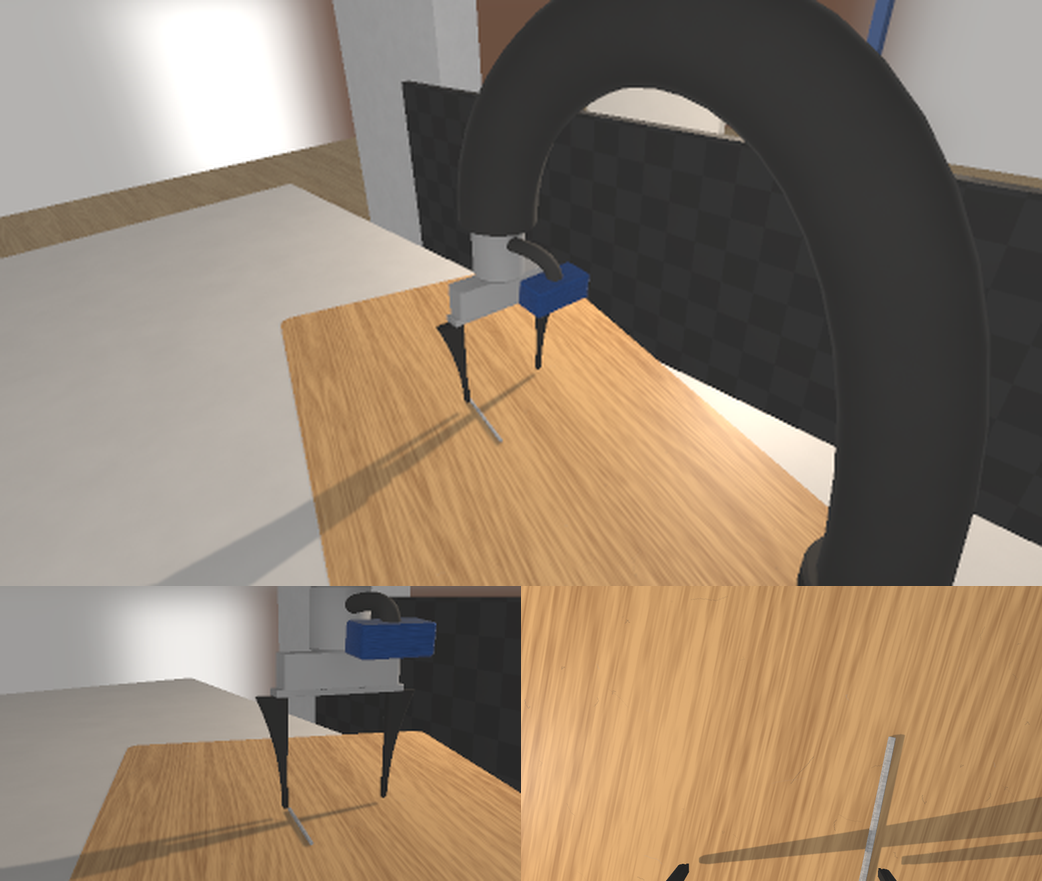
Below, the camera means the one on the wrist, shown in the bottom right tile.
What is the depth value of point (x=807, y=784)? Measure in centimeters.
13.8
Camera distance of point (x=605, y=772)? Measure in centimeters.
13.6
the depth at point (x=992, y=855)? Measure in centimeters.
14.2
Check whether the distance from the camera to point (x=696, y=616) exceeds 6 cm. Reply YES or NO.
YES
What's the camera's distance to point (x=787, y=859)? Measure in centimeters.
14.1
